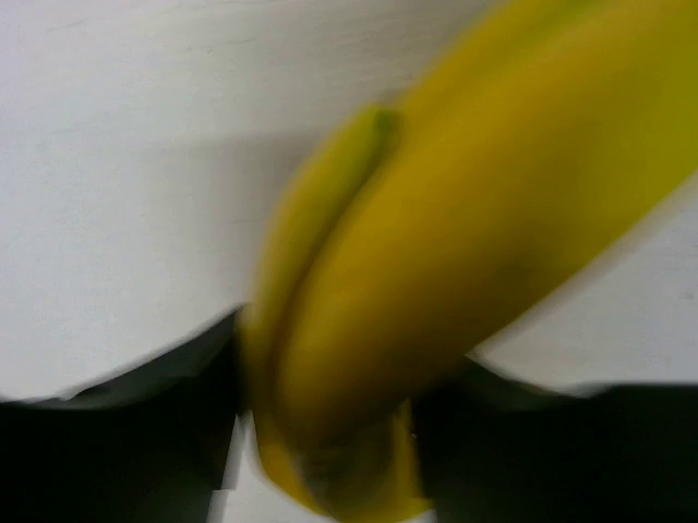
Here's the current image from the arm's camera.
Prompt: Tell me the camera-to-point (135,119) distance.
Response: Approximately 129mm.

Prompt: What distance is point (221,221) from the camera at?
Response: Looks like 147mm.

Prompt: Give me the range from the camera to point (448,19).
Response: The camera is 95mm from point (448,19).

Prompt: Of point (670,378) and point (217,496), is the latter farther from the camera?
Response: no

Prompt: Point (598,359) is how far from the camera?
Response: Approximately 151mm.

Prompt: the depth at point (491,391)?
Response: Roughly 73mm.

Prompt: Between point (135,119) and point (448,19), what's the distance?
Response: It's about 93mm.

